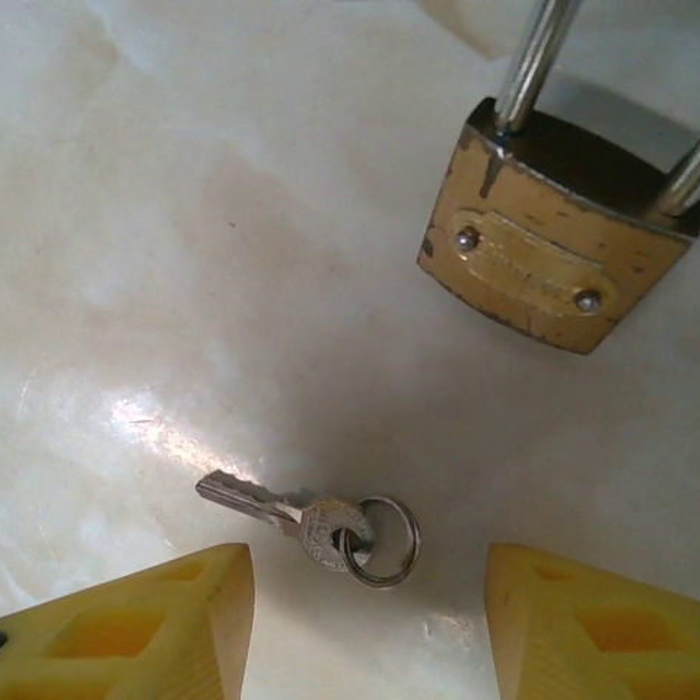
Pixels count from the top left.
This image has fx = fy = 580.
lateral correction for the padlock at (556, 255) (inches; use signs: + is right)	0.9
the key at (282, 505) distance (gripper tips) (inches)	0.8
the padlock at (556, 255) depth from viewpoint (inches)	2.8
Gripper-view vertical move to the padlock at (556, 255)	up
